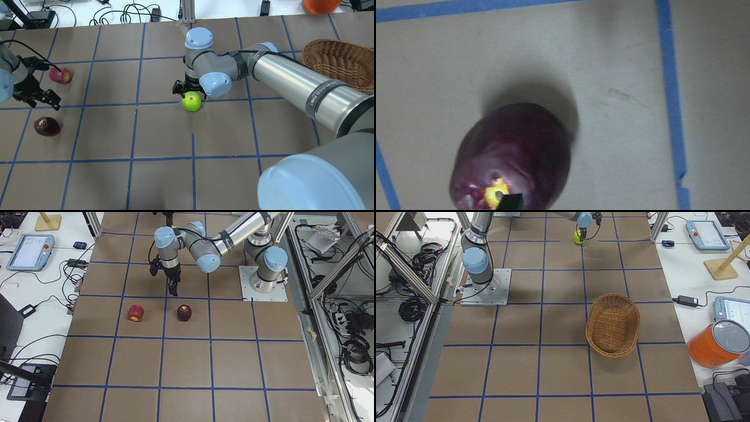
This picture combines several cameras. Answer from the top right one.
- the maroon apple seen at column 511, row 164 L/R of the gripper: left
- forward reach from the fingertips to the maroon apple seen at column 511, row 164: 8 cm
